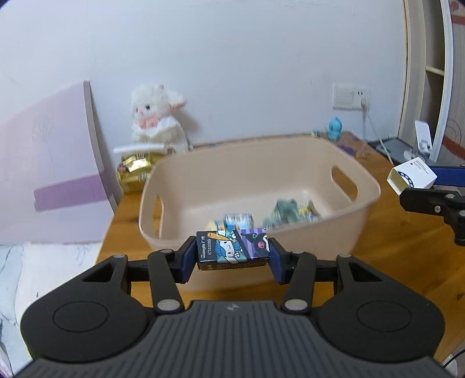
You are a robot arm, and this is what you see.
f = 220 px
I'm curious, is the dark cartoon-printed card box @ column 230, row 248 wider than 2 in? no
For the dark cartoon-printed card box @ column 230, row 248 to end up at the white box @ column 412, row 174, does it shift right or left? right
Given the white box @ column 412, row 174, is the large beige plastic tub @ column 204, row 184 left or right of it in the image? left
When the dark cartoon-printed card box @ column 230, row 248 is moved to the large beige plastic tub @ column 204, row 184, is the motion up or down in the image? up
